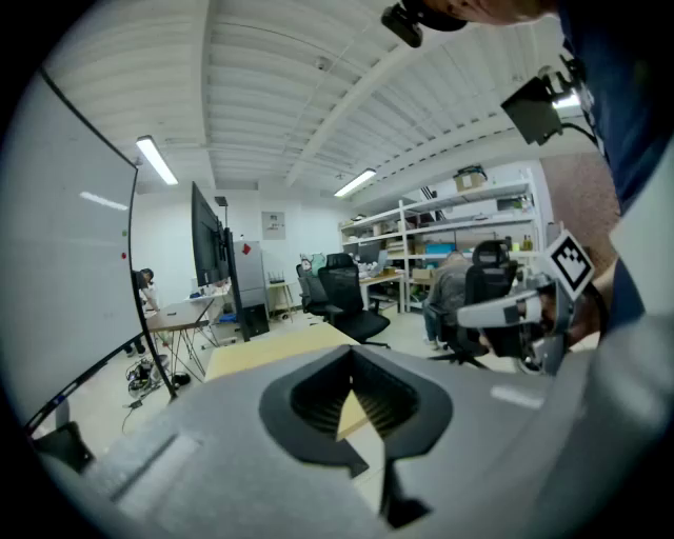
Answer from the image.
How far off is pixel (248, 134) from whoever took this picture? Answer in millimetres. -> About 1565 millimetres.
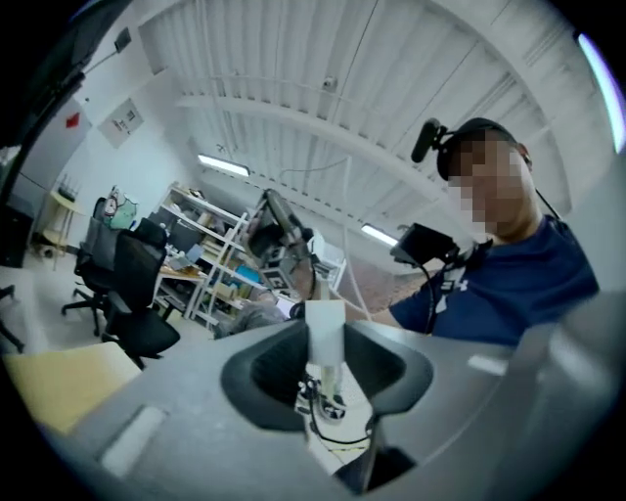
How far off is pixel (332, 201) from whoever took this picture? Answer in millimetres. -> About 2663 millimetres.
